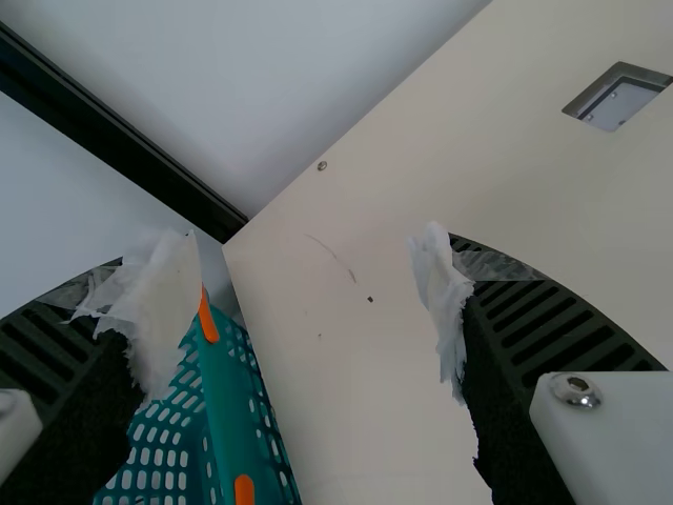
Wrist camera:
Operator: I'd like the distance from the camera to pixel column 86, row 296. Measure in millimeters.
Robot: ~95mm.
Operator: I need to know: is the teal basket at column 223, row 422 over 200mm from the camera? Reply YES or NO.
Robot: YES.
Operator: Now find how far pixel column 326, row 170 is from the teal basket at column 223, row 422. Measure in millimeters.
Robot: ~310mm.
